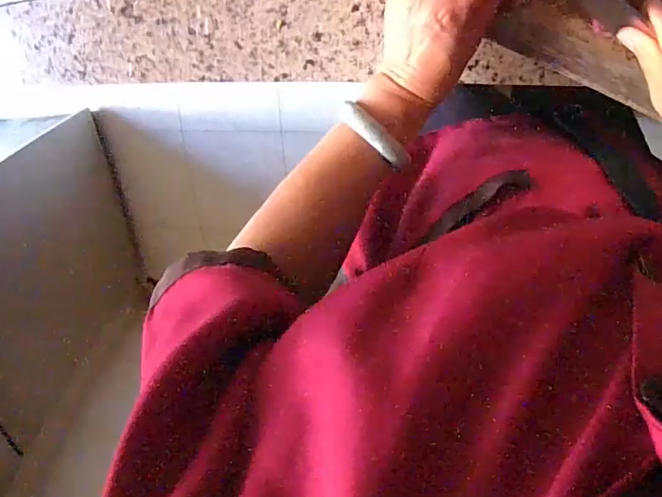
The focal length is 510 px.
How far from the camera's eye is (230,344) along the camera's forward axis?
0.240 meters

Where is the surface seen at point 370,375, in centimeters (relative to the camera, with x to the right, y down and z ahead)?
(1.3, 4.9, 19.4)

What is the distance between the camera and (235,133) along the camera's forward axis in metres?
1.370

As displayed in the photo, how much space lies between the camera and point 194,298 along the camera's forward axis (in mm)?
300

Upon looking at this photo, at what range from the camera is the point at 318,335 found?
22.8 cm

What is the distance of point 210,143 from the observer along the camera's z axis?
1.399 meters

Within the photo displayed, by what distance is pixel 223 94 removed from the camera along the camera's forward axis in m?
1.230

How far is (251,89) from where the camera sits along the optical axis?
1.232 meters

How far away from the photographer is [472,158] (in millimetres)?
390

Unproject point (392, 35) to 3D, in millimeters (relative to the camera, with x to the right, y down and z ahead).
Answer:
(41, -152, 342)

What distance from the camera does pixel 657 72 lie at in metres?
0.233

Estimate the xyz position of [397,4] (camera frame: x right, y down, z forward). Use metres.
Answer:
(0.042, -0.169, 0.324)
